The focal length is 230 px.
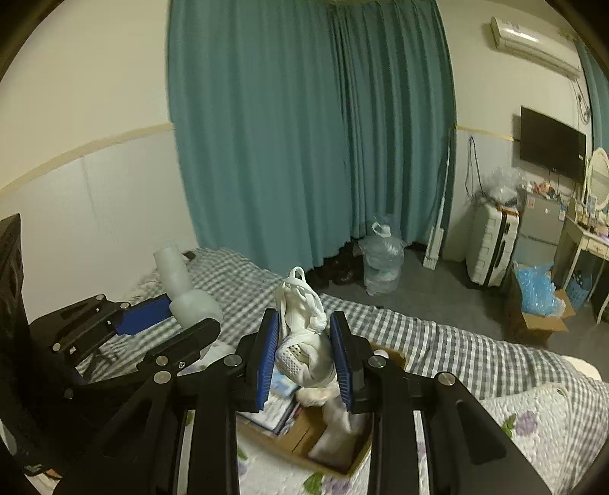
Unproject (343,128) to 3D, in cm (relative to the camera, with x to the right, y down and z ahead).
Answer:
(32.2, -102.0, 168.2)

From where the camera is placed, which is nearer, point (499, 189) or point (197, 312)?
point (197, 312)

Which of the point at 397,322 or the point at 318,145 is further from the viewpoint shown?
the point at 318,145

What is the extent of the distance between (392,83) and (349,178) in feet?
3.06

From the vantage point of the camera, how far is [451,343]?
35.5 centimetres

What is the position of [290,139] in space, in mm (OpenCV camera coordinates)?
(-67, -643, 1194)

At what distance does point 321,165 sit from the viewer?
59.70 inches

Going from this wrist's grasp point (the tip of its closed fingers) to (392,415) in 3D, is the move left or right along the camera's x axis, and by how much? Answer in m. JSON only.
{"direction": "right", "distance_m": 0.024}

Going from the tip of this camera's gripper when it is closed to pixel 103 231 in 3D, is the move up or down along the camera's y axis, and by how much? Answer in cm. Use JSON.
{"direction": "up", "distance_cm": 10.2}

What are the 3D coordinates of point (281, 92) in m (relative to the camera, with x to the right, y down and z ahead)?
(-0.114, -0.867, 1.036)

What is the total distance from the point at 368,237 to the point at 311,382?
1.48 metres

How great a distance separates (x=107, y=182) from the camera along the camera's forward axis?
1.505ft

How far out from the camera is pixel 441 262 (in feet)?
5.78

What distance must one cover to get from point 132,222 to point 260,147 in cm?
70.3

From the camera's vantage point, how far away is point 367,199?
2.00m

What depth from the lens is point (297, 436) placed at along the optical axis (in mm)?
273

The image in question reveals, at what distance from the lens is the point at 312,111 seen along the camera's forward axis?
4.230 ft

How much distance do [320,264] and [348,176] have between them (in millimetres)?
811

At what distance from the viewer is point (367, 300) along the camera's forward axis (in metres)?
1.51

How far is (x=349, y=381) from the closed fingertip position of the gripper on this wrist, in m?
0.06

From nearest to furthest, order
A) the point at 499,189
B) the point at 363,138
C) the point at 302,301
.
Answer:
the point at 302,301, the point at 499,189, the point at 363,138

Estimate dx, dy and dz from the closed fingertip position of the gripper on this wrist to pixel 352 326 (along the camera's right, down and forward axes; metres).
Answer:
(0.097, 0.105, 0.318)

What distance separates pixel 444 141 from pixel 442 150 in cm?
8.2

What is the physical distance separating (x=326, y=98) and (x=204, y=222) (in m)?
1.24

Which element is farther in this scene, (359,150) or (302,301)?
(359,150)

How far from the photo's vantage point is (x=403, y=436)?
43 millimetres

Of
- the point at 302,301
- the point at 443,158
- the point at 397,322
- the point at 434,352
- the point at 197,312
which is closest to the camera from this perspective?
the point at 302,301
